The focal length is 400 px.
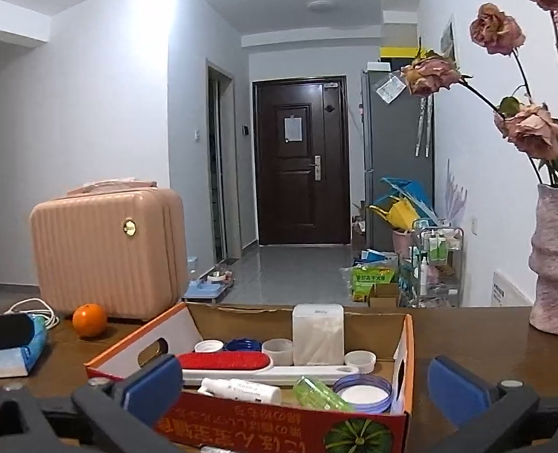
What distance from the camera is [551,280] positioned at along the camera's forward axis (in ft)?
1.628

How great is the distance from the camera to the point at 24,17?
2588mm

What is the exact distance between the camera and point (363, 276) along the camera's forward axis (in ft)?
9.213

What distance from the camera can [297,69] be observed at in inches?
182.48

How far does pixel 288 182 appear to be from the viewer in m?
4.872

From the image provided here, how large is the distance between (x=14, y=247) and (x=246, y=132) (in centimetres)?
291.6

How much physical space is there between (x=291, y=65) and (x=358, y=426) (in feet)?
15.978

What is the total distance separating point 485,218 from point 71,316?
1.607m

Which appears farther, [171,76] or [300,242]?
[300,242]

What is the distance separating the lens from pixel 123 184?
2.314ft

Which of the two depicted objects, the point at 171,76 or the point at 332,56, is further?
the point at 332,56

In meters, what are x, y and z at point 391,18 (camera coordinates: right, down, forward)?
(1.021, -2.014, 3.307)

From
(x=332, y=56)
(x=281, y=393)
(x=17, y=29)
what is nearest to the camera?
(x=281, y=393)

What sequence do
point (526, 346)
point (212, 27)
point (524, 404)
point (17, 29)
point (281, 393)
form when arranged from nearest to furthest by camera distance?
point (524, 404) < point (281, 393) < point (526, 346) < point (17, 29) < point (212, 27)

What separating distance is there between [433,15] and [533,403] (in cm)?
304.8

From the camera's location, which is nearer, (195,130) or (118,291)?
(118,291)

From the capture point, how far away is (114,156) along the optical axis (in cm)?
290.2

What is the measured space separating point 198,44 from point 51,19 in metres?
1.498

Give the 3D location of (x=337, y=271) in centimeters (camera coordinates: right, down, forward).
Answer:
(54.8, 42.4, 368.4)

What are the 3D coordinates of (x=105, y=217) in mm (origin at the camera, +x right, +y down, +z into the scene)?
(-298, -21, 636)

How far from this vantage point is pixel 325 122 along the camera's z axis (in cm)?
468.6

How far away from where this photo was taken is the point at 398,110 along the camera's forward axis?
2876 millimetres

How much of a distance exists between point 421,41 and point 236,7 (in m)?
1.833
